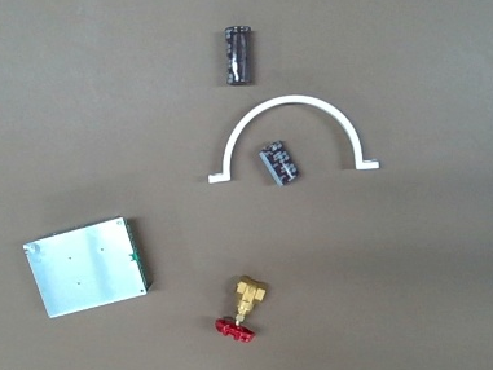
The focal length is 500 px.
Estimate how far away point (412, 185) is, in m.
0.603
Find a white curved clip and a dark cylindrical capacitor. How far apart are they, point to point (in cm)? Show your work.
White curved clip: at (225, 176), depth ~ 59.5 cm
Dark cylindrical capacitor: at (240, 49), depth ~ 56.6 cm
Gap in the image plane ~ 14.2 cm
Depth gap = 59.5 - 56.6 = 2.9 cm
Total distance = sqrt(gap in the image plane**2 + depth gap**2) = sqrt(14.2**2 + 2.9**2) = 14.5 cm
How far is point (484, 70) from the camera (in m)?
0.574
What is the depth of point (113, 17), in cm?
58.6
